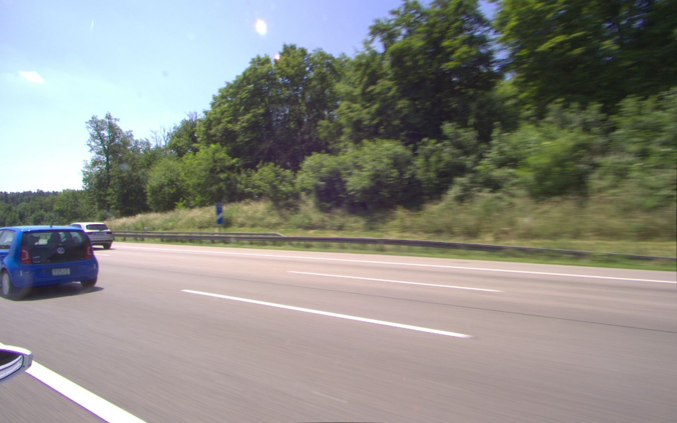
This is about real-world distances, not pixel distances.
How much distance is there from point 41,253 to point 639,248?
19472 mm

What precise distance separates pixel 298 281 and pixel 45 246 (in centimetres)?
533

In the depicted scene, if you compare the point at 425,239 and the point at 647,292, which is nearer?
the point at 647,292

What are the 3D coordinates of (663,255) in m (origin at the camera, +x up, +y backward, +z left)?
(-1.37, -13.08, -12.24)

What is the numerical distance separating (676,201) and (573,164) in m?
4.46

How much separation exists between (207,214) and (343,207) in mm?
14360

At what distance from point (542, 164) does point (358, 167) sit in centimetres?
1132

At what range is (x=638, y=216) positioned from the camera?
15317 mm

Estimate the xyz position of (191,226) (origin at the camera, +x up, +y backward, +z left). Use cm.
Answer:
(-74, -3216, 1366)

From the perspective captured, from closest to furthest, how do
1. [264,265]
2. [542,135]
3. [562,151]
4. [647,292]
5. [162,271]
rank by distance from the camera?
[647,292], [162,271], [264,265], [562,151], [542,135]

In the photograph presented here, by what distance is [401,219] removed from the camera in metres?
21.3

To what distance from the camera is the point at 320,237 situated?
2342 cm

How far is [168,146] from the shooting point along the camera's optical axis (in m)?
76.3

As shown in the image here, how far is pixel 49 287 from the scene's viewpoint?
6.48m

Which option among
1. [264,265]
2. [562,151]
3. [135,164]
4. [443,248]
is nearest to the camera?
[264,265]

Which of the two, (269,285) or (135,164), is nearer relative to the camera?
(269,285)

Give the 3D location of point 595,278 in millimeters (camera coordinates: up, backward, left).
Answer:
(-1688, -9999, -7410)

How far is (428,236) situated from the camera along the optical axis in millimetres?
19734

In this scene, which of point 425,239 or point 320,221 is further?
point 320,221

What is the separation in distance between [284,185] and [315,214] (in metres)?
4.98

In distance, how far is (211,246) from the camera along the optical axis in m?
23.5

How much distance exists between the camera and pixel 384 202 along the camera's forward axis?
23812mm

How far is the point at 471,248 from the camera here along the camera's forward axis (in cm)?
1626
